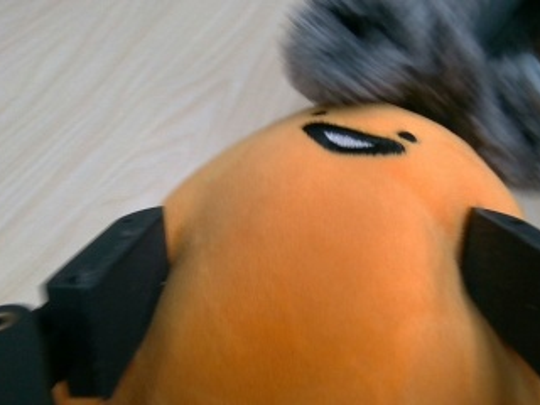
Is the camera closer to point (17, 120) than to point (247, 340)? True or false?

false

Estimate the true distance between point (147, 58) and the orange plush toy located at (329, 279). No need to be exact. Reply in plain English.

Straight line: 10 inches.

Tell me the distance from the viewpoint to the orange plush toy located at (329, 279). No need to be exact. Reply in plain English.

The orange plush toy located at (329, 279) sits about 3 inches away.

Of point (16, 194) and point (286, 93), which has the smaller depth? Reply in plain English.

Closer: point (16, 194)

